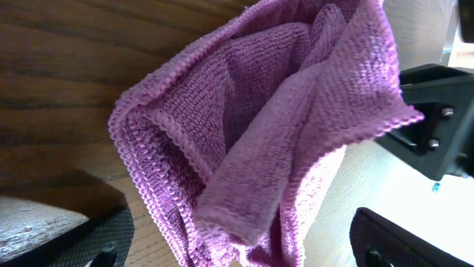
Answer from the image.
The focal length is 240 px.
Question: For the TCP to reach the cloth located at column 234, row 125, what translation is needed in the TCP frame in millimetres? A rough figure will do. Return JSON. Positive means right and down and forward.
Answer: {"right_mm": -1, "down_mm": -27, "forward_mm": 30}

